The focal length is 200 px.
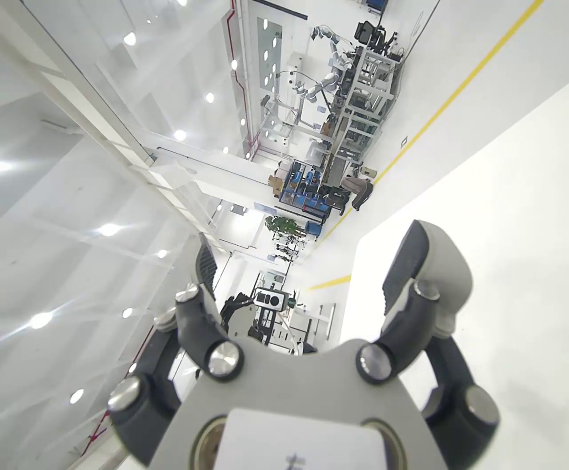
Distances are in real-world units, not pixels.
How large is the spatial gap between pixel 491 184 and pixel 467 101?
1.822 m

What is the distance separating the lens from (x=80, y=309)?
4.339m

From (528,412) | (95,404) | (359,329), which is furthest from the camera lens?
(95,404)

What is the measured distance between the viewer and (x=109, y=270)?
4753mm

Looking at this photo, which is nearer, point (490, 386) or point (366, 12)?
point (490, 386)

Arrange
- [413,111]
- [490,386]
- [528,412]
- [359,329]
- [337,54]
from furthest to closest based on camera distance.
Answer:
[337,54] > [413,111] > [359,329] > [490,386] > [528,412]

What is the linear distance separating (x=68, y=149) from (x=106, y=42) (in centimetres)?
187.5

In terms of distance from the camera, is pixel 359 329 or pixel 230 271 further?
pixel 230 271

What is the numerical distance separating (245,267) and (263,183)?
3.599 m

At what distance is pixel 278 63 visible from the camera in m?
5.626

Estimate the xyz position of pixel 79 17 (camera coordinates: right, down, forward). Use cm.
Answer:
(-295.3, -269.2, 258.3)

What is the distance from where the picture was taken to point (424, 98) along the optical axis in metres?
2.338

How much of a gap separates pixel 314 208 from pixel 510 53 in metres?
4.229

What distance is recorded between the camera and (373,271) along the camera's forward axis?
0.711 m

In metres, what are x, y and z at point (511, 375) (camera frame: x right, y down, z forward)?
(0.270, 0.199, 0.253)

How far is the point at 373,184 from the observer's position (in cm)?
303.4

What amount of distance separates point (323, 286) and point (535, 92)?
3489mm

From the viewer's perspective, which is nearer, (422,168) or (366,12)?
(422,168)

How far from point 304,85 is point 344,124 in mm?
1111

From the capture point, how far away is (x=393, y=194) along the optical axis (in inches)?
90.76

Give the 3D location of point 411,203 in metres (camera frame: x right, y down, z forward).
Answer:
(0.339, -0.050, 0.607)

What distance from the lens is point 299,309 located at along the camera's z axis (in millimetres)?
2841

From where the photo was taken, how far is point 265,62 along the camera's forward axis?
223.53 inches
